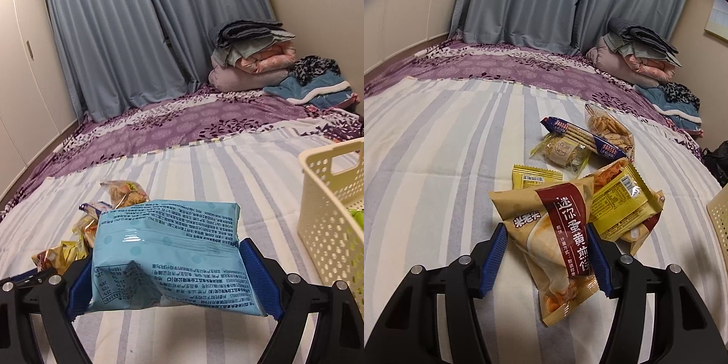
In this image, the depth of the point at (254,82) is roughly 106 centimeters.
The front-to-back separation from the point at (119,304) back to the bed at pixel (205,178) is 29 centimeters.
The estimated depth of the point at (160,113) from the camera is 111 centimeters.
